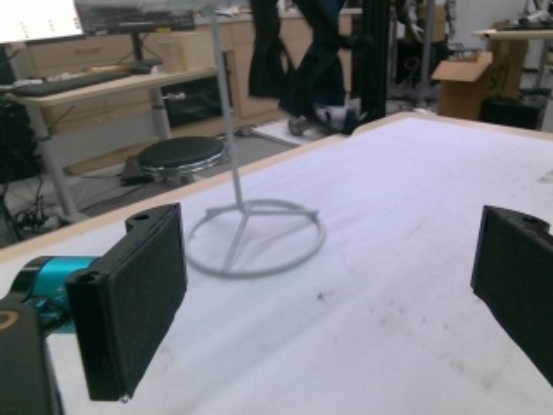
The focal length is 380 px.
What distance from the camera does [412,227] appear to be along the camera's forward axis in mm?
360

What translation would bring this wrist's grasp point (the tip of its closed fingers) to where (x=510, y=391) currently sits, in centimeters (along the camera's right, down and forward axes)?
(11.6, 9.5, 8.8)

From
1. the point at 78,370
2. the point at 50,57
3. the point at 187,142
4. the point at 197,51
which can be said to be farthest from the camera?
the point at 50,57

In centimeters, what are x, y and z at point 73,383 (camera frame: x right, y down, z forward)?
(-12.5, 10.9, 23.6)

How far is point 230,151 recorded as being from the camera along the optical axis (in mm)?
335

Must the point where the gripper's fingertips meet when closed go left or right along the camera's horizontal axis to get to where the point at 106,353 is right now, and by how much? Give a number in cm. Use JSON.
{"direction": "left", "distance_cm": 4.5}

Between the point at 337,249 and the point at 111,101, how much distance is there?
2320mm

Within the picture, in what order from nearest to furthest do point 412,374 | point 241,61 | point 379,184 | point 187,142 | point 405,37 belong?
1. point 412,374
2. point 379,184
3. point 187,142
4. point 241,61
5. point 405,37

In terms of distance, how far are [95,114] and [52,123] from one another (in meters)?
0.233

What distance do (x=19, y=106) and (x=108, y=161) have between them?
554mm

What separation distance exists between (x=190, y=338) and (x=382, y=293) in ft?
0.470

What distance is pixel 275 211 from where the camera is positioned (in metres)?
0.410

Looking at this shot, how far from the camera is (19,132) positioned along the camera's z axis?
2.267 m

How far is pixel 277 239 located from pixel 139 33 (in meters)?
1.759

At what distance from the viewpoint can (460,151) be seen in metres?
0.529

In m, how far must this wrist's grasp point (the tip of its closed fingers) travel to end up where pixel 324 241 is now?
0.243

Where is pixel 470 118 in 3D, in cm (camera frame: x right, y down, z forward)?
(113.2, -51.8, 212.7)

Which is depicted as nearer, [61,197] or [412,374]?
[412,374]

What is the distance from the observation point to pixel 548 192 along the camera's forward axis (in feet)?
1.314

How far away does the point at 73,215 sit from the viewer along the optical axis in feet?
5.711

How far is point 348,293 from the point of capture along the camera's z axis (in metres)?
0.287

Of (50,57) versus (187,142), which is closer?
(187,142)

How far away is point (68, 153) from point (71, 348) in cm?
165.2

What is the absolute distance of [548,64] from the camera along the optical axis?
375.2cm

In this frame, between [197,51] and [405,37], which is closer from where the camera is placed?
[197,51]

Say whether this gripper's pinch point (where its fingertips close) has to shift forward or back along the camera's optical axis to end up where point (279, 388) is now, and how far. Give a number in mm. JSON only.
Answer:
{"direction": "forward", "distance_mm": 106}

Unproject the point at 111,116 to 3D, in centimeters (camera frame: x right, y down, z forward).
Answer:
(-100.3, -55.3, 232.5)
